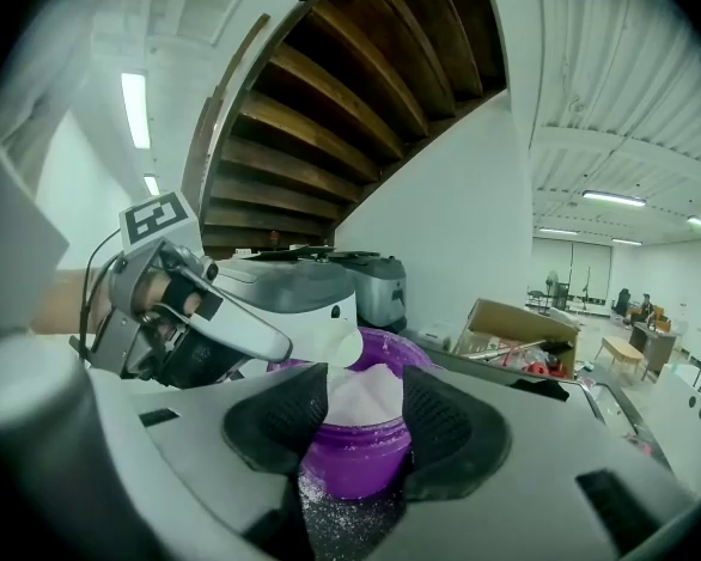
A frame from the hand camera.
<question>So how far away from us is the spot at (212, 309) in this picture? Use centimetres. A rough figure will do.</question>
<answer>Roughly 11 centimetres from the viewpoint.</answer>
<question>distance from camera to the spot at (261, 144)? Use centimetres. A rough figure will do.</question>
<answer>About 89 centimetres.</answer>
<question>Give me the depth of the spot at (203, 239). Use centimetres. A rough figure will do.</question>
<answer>Close to 124 centimetres.</answer>
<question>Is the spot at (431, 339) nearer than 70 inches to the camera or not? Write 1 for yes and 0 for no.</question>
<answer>1</answer>
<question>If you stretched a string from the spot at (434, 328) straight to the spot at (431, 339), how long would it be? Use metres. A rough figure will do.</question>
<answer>Somewhere around 0.13 metres.</answer>
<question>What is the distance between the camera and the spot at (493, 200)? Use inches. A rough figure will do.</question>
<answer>It's roughly 37 inches from the lens.</answer>
